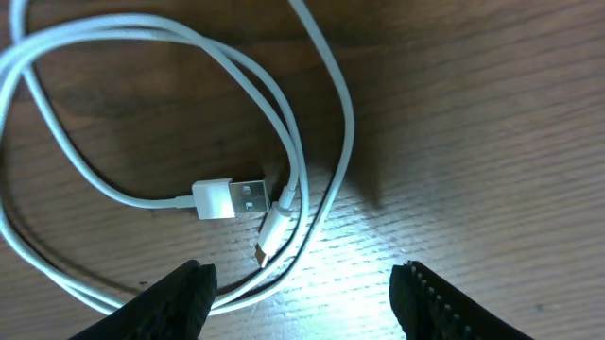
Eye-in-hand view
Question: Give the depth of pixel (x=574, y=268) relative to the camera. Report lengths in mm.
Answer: ~123 mm.

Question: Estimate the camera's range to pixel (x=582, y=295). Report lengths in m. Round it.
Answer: ~0.13 m.

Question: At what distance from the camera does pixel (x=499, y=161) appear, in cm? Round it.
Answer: ~11 cm.

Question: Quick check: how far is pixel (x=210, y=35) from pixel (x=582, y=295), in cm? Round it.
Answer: ~18 cm.

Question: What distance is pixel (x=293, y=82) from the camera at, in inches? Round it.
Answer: ~4 in.

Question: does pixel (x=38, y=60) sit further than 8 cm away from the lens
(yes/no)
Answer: Yes.

